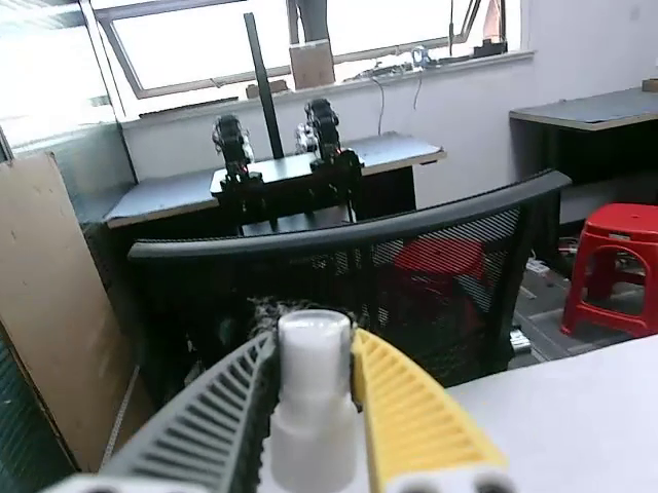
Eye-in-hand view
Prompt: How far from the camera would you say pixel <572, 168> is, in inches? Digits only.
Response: 86.3

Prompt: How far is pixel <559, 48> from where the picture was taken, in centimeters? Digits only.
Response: 218.8

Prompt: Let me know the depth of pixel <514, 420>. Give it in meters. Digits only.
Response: 0.443

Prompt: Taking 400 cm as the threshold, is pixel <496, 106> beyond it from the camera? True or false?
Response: false

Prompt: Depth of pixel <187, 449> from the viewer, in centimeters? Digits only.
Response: 8.5

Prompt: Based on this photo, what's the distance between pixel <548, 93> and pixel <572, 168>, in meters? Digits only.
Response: 0.384

